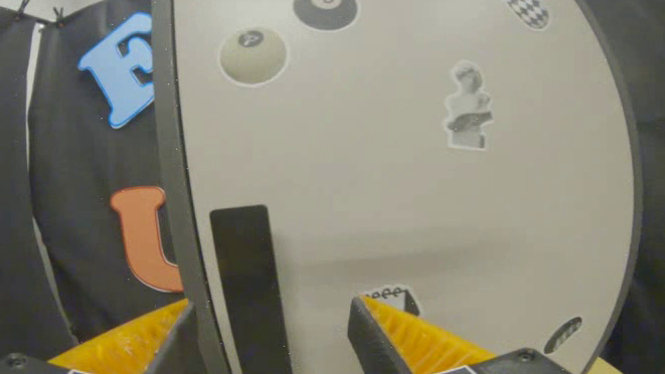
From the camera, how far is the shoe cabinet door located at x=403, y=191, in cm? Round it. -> 21 cm
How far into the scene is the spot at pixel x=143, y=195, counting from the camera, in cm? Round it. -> 73 cm
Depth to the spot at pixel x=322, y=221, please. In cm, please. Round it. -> 21 cm
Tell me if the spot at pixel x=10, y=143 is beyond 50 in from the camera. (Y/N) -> N
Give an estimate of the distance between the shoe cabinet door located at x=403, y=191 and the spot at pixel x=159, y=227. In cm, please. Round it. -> 72 cm
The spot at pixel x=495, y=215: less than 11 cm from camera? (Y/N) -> N
